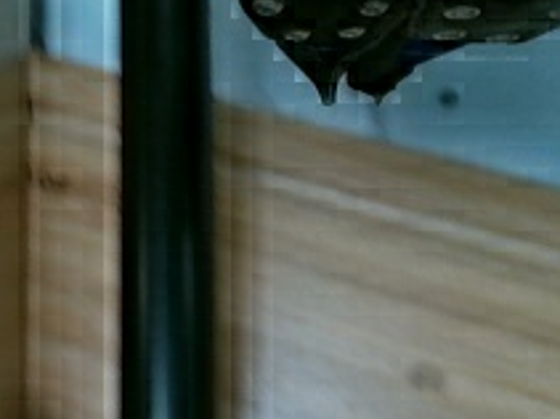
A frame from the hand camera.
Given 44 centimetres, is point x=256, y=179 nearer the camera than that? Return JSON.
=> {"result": true}
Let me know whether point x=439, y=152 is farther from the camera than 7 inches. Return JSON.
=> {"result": true}
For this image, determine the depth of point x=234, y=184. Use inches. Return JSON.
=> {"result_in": 9.3}
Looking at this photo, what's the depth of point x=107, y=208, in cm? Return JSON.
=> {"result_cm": 23.5}
